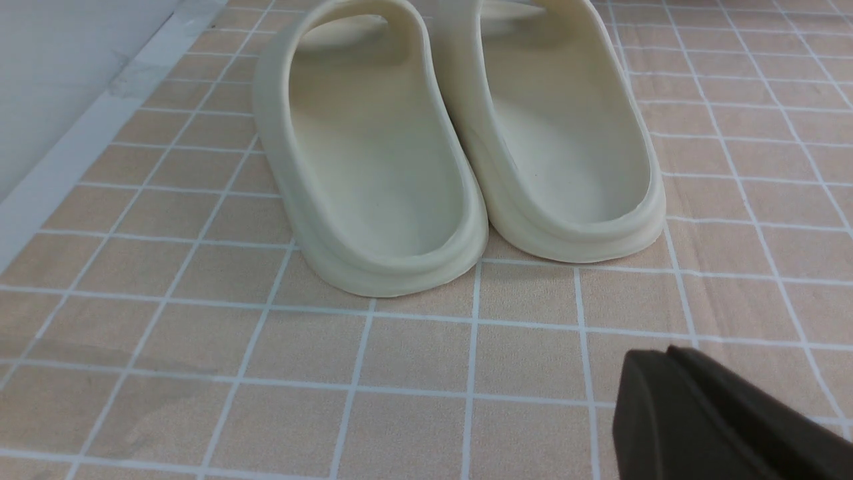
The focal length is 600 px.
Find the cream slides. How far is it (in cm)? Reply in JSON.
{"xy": [454, 150], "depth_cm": 30.4}
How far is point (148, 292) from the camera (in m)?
0.289
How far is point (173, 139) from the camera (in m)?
0.380
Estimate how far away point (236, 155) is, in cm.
36.8
